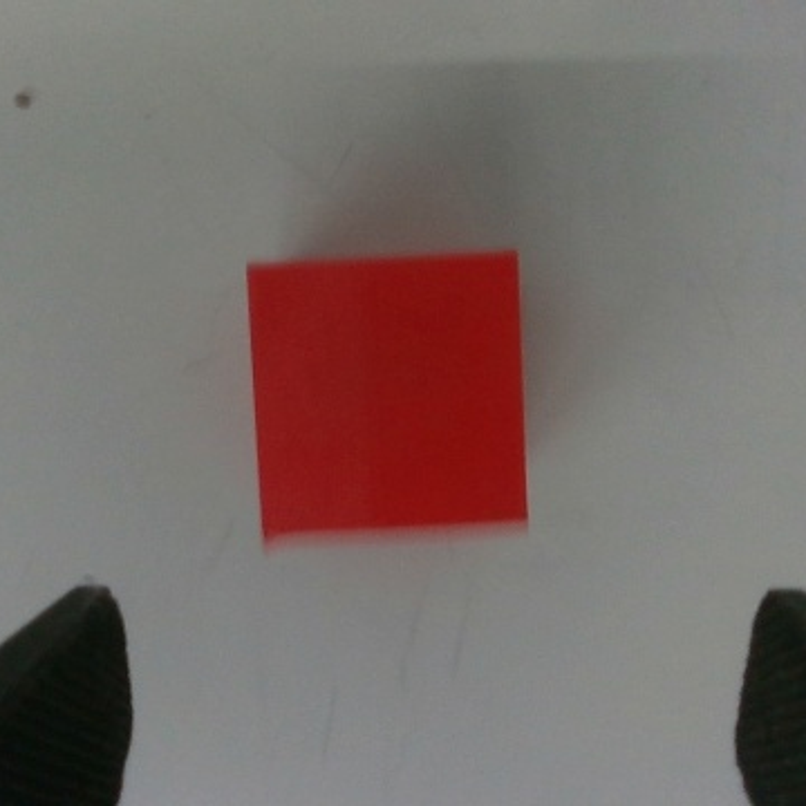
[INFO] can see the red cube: Yep
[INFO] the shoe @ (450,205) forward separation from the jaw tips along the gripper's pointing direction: Not in frame
